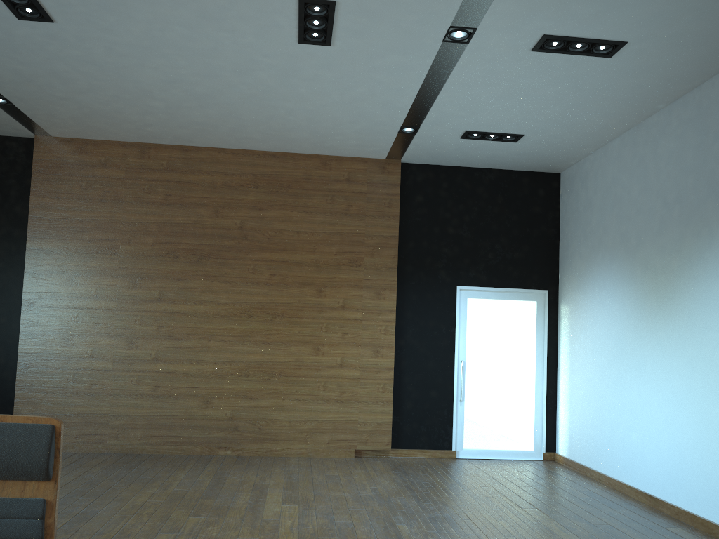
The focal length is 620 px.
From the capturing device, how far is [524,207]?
8069mm

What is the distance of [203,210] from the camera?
7.56m

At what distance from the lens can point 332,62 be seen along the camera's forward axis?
516 centimetres

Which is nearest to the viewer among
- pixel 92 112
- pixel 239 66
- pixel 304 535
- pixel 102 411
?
pixel 304 535

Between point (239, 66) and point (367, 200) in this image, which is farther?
point (367, 200)

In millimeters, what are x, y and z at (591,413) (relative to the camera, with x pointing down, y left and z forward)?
(1301, -2614, 7006)

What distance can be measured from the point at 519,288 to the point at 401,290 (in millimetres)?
1544

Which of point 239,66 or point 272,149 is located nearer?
point 239,66

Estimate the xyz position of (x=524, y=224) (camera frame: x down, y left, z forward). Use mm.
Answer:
(-950, -2142, 8057)

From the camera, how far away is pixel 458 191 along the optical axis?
800 cm

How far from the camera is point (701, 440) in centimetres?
510

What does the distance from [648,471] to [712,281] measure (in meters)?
1.94

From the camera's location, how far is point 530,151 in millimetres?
7293

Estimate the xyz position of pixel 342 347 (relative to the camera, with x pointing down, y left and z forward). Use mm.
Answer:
(598, 211, 7619)

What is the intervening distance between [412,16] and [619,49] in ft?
5.40

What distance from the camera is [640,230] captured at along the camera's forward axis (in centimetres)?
616

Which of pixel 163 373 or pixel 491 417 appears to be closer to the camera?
pixel 163 373

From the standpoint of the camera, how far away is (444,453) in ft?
25.3

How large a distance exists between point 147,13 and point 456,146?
3822mm

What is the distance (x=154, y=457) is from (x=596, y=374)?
5070mm

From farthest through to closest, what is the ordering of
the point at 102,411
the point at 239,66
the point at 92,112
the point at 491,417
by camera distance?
the point at 491,417 > the point at 102,411 > the point at 92,112 > the point at 239,66

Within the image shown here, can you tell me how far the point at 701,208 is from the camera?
5238 mm

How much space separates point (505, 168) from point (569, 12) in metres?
3.79
